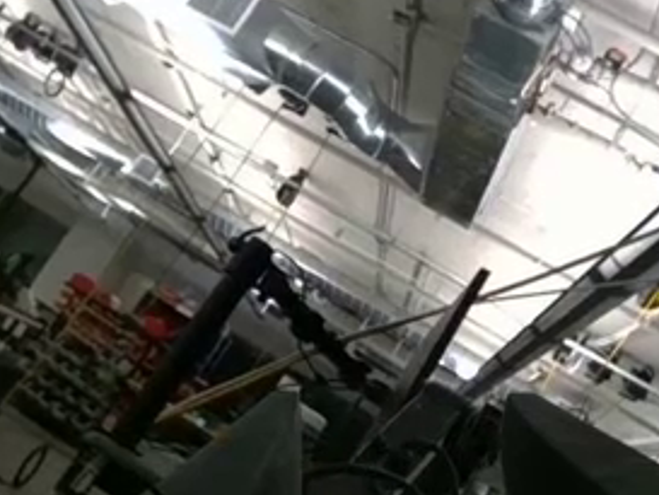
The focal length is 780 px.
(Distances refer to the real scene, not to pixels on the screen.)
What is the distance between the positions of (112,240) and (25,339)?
815 millimetres

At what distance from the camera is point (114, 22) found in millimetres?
4357

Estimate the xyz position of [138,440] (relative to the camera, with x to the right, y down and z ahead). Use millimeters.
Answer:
(-297, 302, 1205)

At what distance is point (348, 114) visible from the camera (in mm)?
3507

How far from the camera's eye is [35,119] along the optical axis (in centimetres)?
502.2

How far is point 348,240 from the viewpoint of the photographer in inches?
202.57

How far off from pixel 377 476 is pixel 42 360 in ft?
14.79

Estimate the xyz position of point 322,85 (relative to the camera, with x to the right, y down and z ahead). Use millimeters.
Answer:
(-32, -704, 3464)

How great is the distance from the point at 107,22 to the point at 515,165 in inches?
94.54

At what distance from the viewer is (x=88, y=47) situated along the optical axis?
4.36 m

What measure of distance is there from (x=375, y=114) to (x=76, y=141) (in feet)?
7.81

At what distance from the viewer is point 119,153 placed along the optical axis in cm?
507.3

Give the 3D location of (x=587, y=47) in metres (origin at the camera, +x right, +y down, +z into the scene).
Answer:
(0.902, -0.697, 2.755)

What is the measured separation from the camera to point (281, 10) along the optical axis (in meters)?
3.44

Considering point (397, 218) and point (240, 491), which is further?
point (397, 218)

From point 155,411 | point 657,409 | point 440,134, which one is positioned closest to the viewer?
point 155,411

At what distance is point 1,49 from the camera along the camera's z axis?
5017 mm

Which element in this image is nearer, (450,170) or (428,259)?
(450,170)

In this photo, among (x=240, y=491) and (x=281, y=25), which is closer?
(x=240, y=491)

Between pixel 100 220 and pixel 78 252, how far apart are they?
0.809ft

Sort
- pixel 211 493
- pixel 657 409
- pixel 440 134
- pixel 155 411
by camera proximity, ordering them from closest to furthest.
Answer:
pixel 211 493
pixel 155 411
pixel 440 134
pixel 657 409

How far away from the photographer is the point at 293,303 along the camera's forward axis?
1324 mm

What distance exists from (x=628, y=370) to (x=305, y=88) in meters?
2.56
